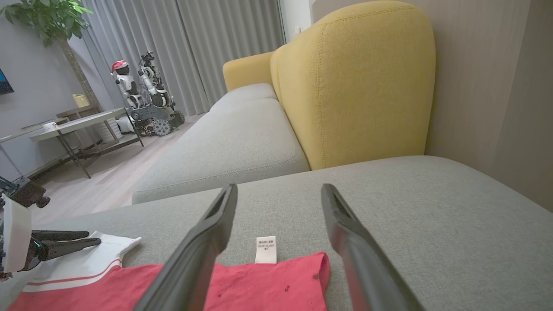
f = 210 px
checking depth order, the leafy potted plant located at (47, 21) or the rounded yellow backrest located at (354, 86) nearer the camera? Answer: The nearer one is the rounded yellow backrest.
How far do you reckon the spot at (325, 43) is from the long grey sofa located at (225, 142)? Answer: ~45.5 centimetres
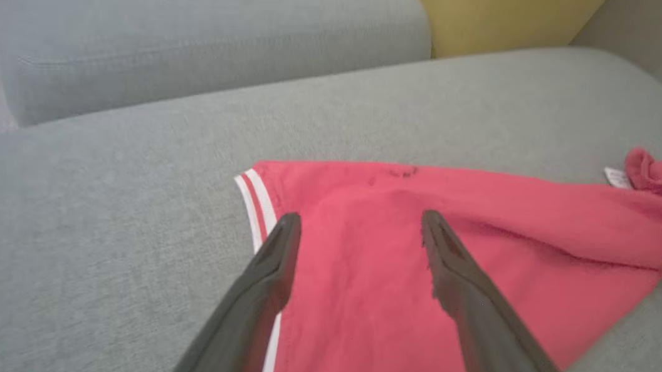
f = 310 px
checking depth order, the spot at (499, 301) or the small white tag located at (615, 176) nearer the camera? Answer: The nearer one is the spot at (499, 301).
How far do you reckon the small white tag located at (615, 176) is from the spot at (392, 87)? Answer: ~22.5 centimetres
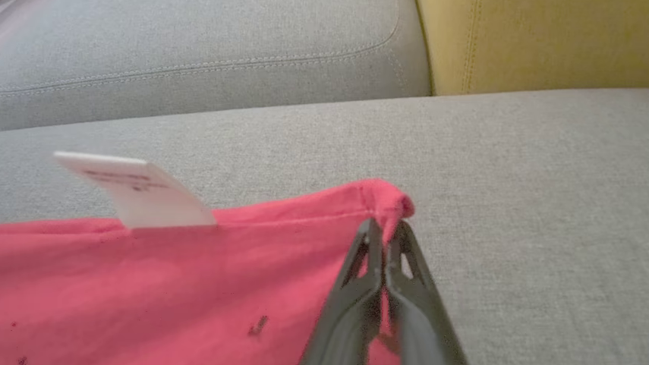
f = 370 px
checking depth order, the jersey located at (85, 321) or the spot at (178, 100) nearer the camera? Answer: The nearer one is the jersey located at (85, 321).
How far do you reckon the jersey located at (85, 321) is from the spot at (305, 323)? Answer: ~10.5 centimetres
